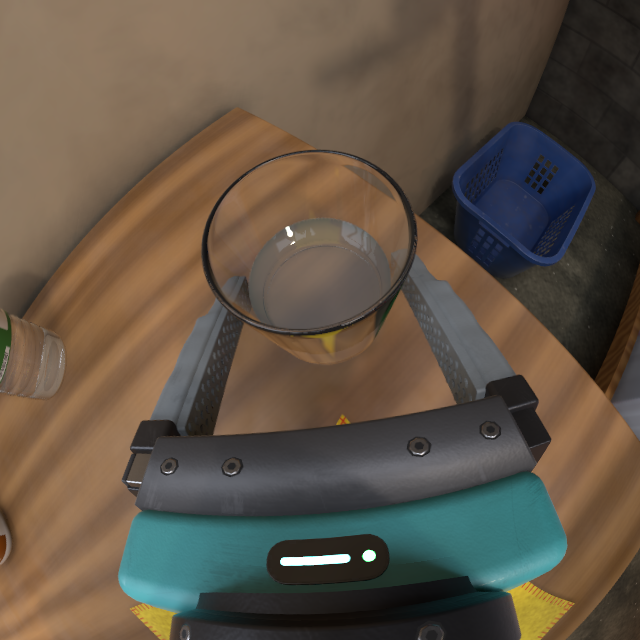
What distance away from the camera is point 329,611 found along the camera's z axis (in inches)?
1.04

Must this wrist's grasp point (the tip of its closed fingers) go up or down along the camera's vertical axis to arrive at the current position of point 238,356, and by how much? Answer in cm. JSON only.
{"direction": "down", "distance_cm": 4.5}

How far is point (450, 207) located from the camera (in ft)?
3.46

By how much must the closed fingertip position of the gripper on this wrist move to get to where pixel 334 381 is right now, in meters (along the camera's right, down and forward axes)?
(0.008, 0.058, 0.016)

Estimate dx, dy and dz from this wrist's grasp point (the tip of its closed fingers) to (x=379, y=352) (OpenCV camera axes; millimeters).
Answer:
(35, 42, 18)

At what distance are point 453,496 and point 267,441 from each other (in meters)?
0.04

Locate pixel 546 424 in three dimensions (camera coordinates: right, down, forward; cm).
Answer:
(14.4, 6.7, 15.8)

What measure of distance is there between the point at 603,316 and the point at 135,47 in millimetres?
1436

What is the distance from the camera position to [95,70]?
0.15m

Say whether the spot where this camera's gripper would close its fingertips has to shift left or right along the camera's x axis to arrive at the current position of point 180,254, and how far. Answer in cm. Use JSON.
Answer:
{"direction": "left", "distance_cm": 10.6}

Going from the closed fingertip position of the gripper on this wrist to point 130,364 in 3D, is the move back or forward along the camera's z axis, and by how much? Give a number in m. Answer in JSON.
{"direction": "forward", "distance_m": 0.033}

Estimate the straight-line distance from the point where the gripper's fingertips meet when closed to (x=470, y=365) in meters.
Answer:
0.10

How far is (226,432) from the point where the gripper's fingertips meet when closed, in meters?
0.11

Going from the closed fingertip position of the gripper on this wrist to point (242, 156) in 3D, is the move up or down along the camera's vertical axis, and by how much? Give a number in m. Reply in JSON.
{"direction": "up", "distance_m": 0.120}

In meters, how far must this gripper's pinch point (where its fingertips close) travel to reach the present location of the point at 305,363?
0.05

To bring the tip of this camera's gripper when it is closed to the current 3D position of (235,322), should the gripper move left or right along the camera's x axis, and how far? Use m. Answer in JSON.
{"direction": "left", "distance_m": 0.039}

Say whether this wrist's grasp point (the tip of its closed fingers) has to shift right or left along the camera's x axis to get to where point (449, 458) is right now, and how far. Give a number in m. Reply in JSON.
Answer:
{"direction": "right", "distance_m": 0.024}

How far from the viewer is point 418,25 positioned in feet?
1.09

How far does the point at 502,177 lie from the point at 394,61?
3.098 feet

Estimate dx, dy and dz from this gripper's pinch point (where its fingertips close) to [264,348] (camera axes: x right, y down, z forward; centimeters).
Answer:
(-3.4, 4.0, 2.6)
